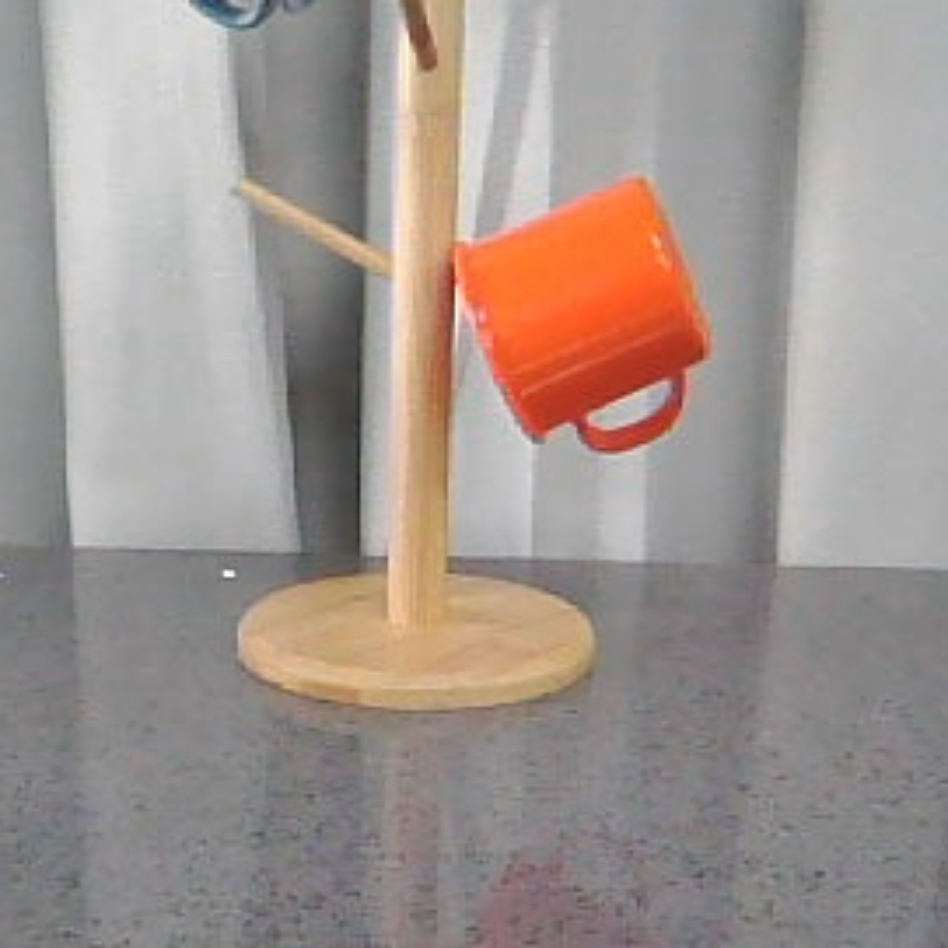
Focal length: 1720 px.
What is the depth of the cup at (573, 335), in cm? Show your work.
Physical size ≈ 7.0 cm
Edges: (492, 367), (695, 289)
Size in pixels = √((695 − 492)² + (367 − 289)²) = 217 px
Depth = focal length × physical size ÷ size in pixels = 1720 × 7.0 ÷ 217 = 55.5 cm
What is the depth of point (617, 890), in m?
0.452
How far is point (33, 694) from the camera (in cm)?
58.7
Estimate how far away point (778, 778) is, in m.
0.527
